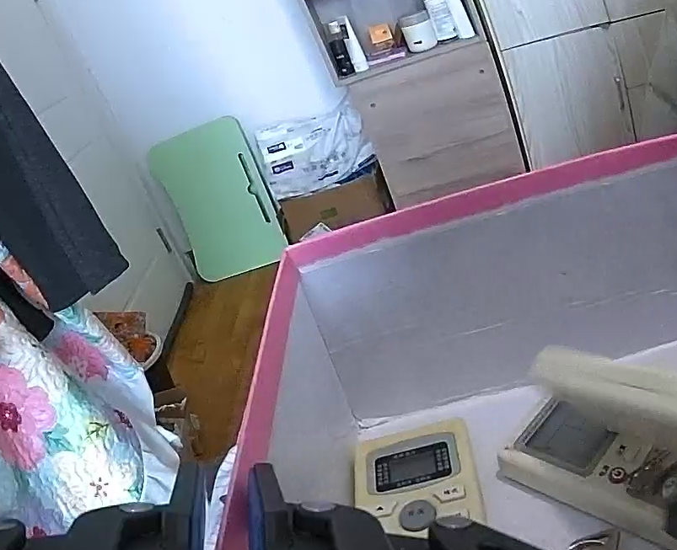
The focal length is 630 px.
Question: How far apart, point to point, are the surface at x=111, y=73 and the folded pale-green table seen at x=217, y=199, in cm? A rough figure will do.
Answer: The surface at x=111, y=73 and the folded pale-green table seen at x=217, y=199 sit about 61 centimetres from each other.

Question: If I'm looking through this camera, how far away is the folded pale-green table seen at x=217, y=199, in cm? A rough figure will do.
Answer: The z-distance from the camera to the folded pale-green table seen at x=217, y=199 is 229 centimetres.

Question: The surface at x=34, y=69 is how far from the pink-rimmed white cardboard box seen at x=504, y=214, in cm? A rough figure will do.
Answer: The straight-line distance between the pink-rimmed white cardboard box seen at x=504, y=214 and the surface at x=34, y=69 is 188 centimetres.

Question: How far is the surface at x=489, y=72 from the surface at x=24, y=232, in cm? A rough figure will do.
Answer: The distance of the surface at x=489, y=72 from the surface at x=24, y=232 is about 142 centimetres.

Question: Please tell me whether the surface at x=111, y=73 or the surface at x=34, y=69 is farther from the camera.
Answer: Between the surface at x=111, y=73 and the surface at x=34, y=69, the more distant from the lens is the surface at x=111, y=73.

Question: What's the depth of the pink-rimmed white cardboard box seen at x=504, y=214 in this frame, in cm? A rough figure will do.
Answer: The distance between the lens and the pink-rimmed white cardboard box seen at x=504, y=214 is 27 centimetres.

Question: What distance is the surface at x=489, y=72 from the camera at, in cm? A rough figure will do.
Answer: The photo places the surface at x=489, y=72 at a depth of 176 centimetres.

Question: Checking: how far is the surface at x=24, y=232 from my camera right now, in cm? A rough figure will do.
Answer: In this image, the depth of the surface at x=24, y=232 is roughly 79 centimetres.

